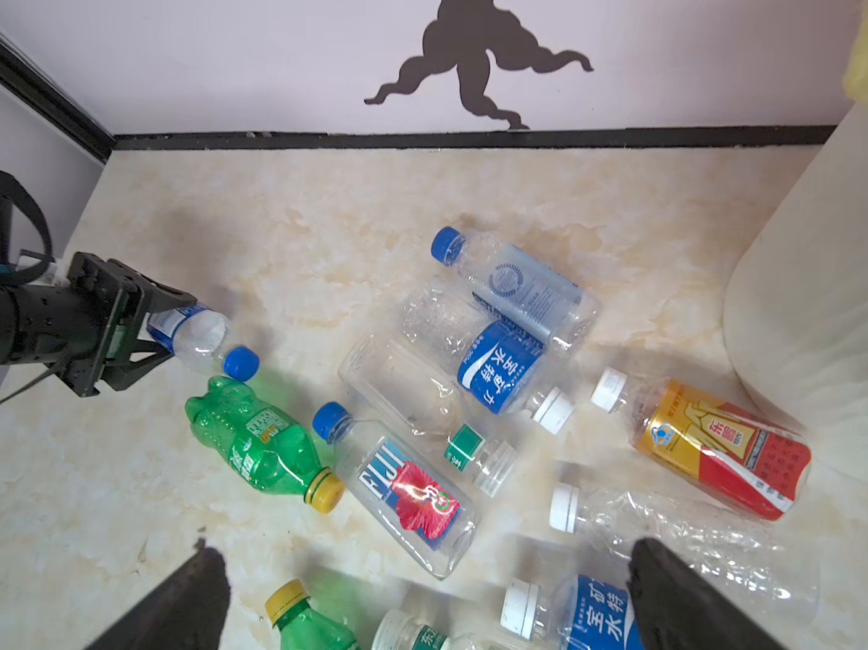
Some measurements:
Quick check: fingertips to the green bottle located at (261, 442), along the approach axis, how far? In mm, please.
Something like 200 millimetres.
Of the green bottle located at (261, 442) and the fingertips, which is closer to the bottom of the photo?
The fingertips are closer to the bottom edge than the green bottle located at (261, 442).
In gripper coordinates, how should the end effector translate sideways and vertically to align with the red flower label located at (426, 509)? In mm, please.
Go 2 millimetres to the right and 170 millimetres down.
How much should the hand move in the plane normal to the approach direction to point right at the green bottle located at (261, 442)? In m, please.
Aligning the claw with the green bottle located at (261, 442) in the tool frame takes 0.131 metres to the left and 0.141 metres down.
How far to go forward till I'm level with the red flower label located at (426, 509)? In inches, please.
Around 6.4 inches to go.
